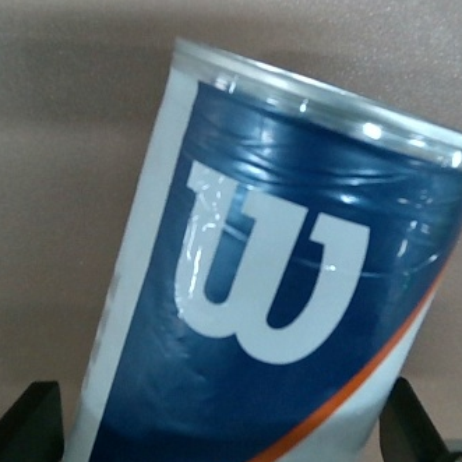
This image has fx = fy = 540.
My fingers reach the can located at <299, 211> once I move 2 centimetres to the right, 6 centimetres up and 6 centimetres back.
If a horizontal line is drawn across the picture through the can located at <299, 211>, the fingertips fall below it.
